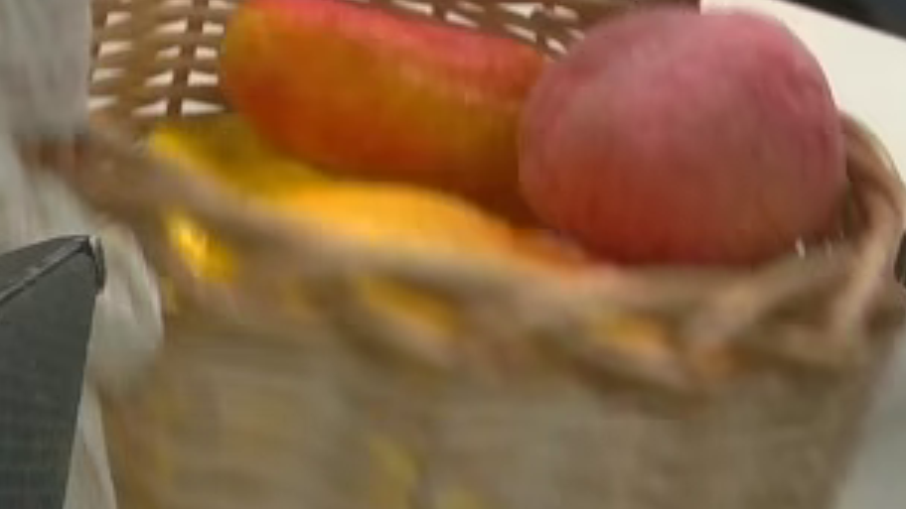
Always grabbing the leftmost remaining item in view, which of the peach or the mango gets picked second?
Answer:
The peach
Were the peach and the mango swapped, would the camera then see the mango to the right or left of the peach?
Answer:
Right
